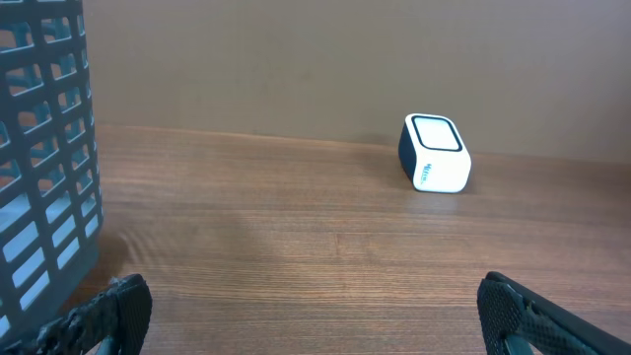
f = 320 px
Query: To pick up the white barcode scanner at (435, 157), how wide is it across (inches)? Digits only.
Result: 4.4
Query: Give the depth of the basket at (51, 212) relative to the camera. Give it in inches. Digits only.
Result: 8.7
